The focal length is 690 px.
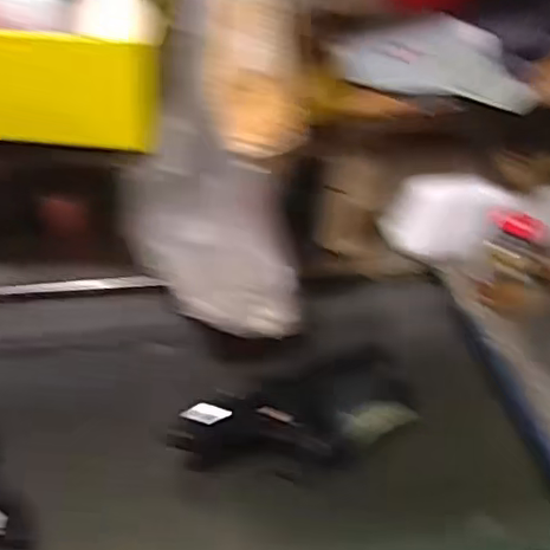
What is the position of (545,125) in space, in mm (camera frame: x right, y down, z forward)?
(392, -215, 1019)

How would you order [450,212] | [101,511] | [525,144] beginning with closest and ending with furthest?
[101,511]
[450,212]
[525,144]

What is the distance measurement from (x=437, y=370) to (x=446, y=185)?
9.98 inches

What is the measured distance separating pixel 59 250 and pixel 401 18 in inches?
26.41

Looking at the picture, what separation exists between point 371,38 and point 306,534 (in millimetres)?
617

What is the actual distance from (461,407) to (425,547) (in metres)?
0.17

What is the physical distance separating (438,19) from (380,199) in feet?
0.82

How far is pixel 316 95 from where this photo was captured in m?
0.68

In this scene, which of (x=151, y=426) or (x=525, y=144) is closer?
(x=151, y=426)

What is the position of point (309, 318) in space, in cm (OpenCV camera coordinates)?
(4.4, 5.7, 88.8)

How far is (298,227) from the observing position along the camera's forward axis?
1.04 m

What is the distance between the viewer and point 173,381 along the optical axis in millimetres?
815

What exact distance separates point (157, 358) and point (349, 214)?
0.37 m

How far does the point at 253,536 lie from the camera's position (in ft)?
2.65

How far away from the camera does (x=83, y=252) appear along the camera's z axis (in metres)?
1.21

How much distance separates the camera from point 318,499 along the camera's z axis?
0.83m

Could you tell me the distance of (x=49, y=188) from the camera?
1090mm

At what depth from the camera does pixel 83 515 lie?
0.73 m

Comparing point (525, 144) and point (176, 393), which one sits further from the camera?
point (525, 144)

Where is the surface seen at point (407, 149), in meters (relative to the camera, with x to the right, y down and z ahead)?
(0.183, -0.173, 0.970)

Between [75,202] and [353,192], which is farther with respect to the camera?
[75,202]

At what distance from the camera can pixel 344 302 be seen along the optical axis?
91.8 centimetres

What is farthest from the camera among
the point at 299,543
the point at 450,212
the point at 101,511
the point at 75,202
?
the point at 75,202
